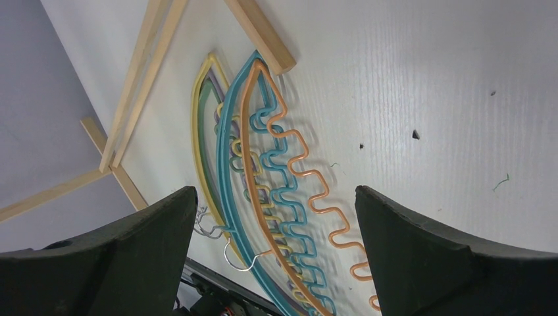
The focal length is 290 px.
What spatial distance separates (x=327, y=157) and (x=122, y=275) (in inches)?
9.20

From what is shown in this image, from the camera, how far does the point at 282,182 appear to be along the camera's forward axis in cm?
34.6

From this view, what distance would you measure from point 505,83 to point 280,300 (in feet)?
1.245

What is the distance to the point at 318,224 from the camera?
0.344m

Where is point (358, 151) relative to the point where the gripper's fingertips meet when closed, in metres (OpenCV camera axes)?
(0.077, -0.024, 0.115)

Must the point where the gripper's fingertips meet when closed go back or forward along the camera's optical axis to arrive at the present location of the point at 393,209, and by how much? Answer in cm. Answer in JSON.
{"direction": "back", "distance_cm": 4.4}

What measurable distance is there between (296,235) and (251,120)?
154 mm

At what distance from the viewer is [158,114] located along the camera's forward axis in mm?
466

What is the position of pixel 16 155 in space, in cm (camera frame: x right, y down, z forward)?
(-56.2, -0.9, 60.7)

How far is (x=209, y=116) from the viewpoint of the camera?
15.04 inches

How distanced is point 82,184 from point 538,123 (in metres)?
0.767

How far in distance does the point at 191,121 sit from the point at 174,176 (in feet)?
0.647

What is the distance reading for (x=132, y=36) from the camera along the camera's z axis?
0.413 m

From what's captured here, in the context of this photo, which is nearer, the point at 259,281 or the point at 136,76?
the point at 136,76

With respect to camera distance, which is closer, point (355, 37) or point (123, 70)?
point (355, 37)

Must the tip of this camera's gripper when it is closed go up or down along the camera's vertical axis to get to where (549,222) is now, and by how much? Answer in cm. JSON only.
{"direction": "down", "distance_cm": 2.7}

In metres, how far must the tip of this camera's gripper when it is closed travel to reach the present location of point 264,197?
0.240

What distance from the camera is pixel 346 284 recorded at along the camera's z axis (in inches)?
14.32

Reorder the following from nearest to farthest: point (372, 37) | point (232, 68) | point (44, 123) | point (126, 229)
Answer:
1. point (126, 229)
2. point (372, 37)
3. point (232, 68)
4. point (44, 123)

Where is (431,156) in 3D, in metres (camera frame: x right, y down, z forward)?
(0.123, -0.002, 0.225)

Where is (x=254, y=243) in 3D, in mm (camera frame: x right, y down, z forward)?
(-38, 137, 462)

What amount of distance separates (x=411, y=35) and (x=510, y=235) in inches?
6.64

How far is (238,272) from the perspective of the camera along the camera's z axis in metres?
0.551

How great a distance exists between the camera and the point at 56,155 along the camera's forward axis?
66.0cm

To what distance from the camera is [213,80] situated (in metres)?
0.339

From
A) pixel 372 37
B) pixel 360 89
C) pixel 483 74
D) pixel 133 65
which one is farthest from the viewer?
pixel 133 65

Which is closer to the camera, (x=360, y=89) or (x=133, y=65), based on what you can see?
(x=360, y=89)
